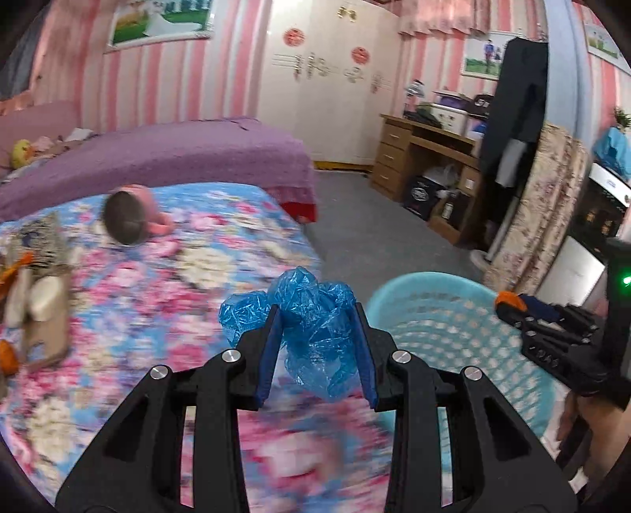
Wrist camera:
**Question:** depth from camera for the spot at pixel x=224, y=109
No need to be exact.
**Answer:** 230 cm

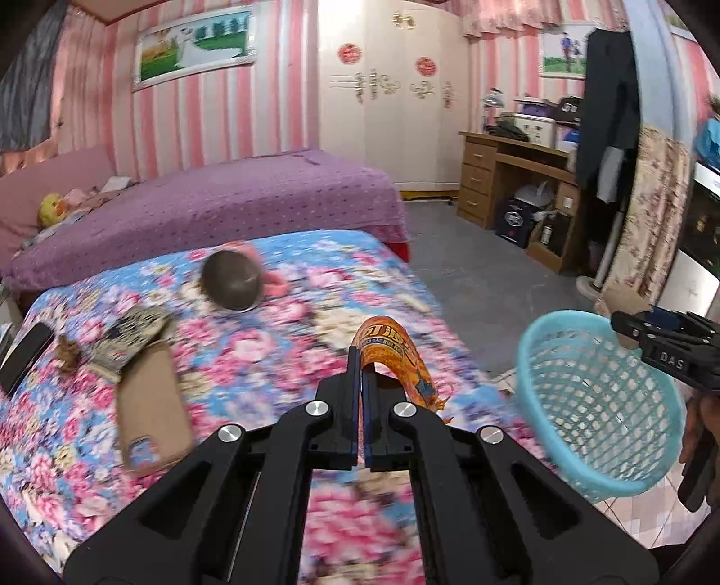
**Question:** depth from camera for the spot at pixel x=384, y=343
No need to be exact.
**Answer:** 13 cm

